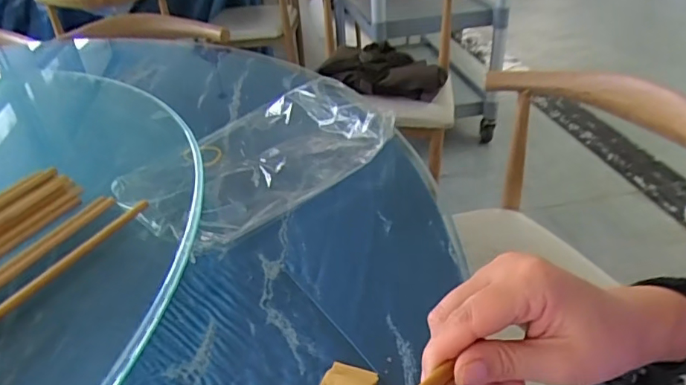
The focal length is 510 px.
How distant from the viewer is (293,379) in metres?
0.34

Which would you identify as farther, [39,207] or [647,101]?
[647,101]

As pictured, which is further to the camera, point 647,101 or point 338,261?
point 647,101

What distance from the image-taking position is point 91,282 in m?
0.40

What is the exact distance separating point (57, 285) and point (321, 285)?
20.2cm

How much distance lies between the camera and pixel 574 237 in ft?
4.94

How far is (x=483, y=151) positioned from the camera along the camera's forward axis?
2.00 metres

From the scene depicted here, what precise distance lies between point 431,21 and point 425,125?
66.8cm

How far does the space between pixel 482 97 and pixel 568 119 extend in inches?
16.53

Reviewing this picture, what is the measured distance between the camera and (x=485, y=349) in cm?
24.3

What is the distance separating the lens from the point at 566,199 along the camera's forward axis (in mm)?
1640

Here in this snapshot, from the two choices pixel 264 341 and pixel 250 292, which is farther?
pixel 250 292

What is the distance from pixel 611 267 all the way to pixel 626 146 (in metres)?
0.69

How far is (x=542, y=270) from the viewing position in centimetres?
24.6

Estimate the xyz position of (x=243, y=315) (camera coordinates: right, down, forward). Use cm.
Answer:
(-7.7, 9.5, 39.5)

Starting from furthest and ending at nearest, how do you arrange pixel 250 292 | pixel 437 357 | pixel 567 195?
pixel 567 195, pixel 250 292, pixel 437 357

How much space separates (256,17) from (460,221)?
214.4 cm

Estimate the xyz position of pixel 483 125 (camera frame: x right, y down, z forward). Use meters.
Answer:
(0.547, -0.263, 1.993)

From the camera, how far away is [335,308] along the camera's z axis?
0.39 metres

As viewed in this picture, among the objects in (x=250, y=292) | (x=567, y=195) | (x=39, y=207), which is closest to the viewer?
(x=250, y=292)

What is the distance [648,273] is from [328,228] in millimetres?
1298

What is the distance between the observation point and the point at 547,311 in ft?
0.80

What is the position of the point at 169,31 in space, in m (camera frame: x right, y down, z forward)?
(-0.470, -0.436, 1.382)
